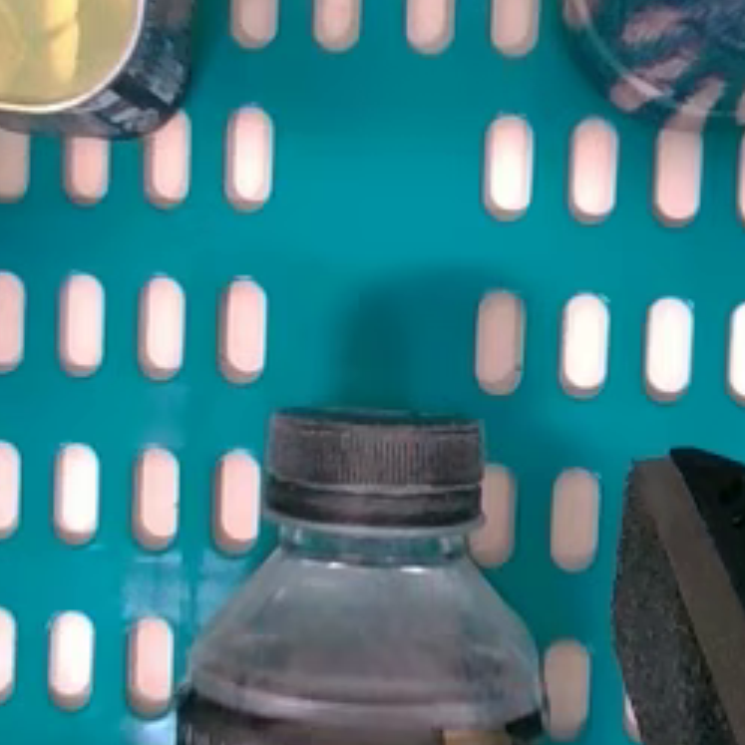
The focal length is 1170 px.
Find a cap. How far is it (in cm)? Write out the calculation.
Pixel: (342, 468)
Opposite edges: (266, 463), (484, 474)
Size in the image = sqrt((484 - 266)**2 + (474 - 463)**2) = 218 px
Physical size ~ 3.9 cm
Depth = focal length * physical size / size in the image = 1170 * 3.9 / 218 = 20.9 cm
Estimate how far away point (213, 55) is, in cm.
25.0
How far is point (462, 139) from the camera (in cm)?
24.9
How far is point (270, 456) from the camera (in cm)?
21.0
